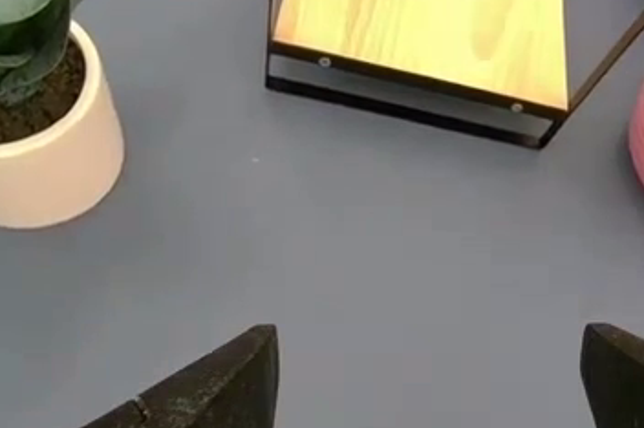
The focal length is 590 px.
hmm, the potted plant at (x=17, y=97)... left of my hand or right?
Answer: Left
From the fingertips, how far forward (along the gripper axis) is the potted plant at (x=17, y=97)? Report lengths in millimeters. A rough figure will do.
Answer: 171 mm
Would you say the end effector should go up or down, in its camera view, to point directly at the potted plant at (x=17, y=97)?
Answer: Up
